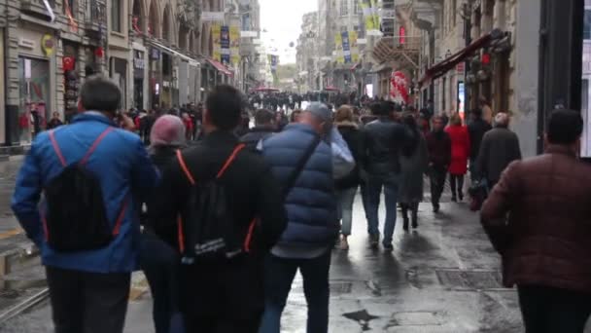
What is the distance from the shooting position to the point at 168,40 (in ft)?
176

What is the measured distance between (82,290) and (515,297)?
487cm

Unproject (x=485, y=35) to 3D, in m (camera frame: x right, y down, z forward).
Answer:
(4.59, -3.16, 21.48)

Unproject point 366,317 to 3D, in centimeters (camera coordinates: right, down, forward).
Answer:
(60, 127, 746)

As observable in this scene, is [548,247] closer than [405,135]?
Yes

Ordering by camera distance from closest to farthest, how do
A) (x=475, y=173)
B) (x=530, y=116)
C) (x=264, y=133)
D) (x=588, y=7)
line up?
(x=264, y=133) < (x=588, y=7) < (x=475, y=173) < (x=530, y=116)

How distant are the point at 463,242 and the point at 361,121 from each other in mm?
4983

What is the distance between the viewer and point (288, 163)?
18.2ft

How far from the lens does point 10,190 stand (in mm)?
18641

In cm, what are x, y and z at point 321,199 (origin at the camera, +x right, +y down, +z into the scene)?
(16, 21, 561)

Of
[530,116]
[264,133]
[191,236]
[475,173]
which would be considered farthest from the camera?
[530,116]

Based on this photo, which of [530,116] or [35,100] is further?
[35,100]

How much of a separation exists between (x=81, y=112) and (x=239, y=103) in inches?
38.5

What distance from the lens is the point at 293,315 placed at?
300 inches

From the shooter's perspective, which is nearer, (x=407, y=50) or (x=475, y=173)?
(x=475, y=173)

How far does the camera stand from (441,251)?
36.0 feet

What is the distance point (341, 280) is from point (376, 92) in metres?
63.8

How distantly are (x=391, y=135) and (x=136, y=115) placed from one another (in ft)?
74.2

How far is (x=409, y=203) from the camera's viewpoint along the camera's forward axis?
12844 mm

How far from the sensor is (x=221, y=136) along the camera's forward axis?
14.0 ft

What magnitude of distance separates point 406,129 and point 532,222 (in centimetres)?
711

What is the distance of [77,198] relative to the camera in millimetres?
4508

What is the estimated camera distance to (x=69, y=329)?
4.75m
